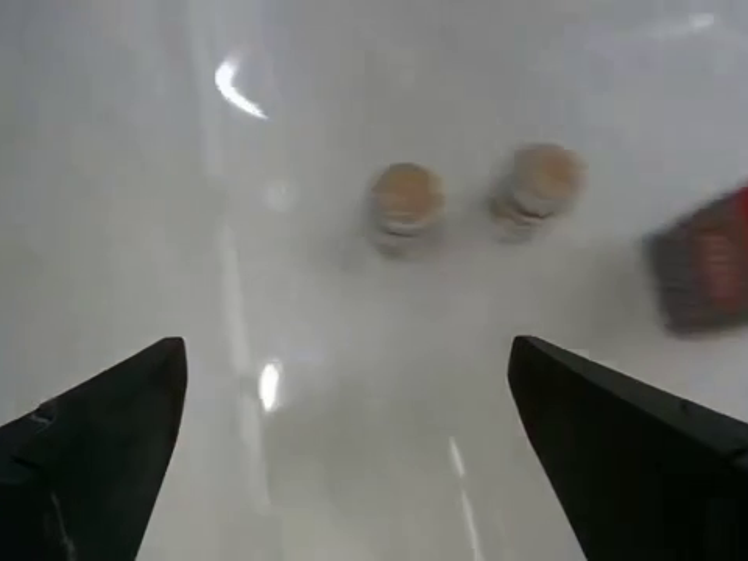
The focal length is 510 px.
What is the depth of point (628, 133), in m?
0.321
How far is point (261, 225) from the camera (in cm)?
32.4
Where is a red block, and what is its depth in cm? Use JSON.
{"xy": [736, 248], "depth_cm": 23.7}
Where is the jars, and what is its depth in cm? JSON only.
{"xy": [409, 198], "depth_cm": 25.9}
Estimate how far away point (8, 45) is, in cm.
37.3
